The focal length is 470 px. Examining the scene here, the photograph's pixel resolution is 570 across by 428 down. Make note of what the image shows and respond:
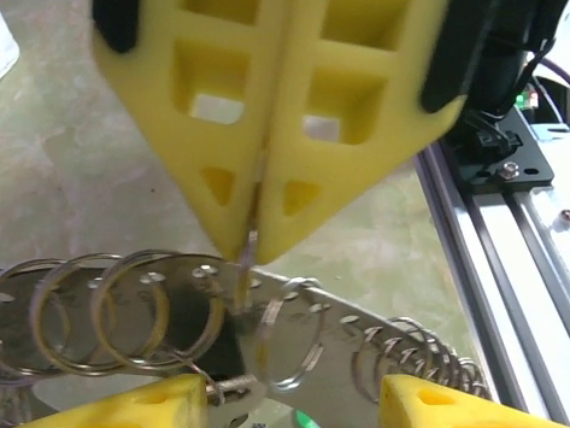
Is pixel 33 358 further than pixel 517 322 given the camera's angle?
No

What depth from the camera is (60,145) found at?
389 mm

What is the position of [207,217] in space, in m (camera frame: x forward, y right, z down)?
(0.071, -0.012, 0.001)

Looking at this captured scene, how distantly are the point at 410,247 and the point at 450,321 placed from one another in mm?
56

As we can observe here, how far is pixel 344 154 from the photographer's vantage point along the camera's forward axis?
68 mm

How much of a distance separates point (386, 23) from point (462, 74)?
0.013 m

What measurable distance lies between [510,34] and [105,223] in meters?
0.299

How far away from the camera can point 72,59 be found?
47.6 cm

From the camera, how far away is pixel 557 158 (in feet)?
1.192

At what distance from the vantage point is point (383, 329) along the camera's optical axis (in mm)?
107

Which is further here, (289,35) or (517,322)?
(517,322)

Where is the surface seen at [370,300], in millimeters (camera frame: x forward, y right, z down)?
(286, 52, 53)

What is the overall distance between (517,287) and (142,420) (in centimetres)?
27.5

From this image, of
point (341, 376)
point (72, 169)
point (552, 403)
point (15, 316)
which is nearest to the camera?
point (15, 316)

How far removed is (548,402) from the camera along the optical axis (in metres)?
0.246

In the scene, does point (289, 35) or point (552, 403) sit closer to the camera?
point (289, 35)

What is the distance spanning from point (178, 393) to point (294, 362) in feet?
0.109

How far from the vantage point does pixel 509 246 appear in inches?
12.24

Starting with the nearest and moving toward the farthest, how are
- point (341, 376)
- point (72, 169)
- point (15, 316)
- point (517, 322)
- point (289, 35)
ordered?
point (289, 35)
point (15, 316)
point (341, 376)
point (517, 322)
point (72, 169)

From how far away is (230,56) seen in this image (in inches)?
2.53

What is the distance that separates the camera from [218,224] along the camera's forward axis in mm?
71

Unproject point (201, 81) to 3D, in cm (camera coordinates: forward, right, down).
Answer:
(7.5, -1.3, -2.1)
